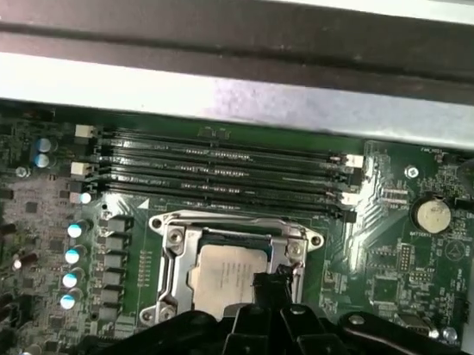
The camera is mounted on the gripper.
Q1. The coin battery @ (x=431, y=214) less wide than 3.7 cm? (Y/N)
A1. Y

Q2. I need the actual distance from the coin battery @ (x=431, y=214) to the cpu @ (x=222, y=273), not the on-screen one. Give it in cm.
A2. 12.6

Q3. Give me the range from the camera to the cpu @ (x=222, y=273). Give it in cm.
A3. 19.5

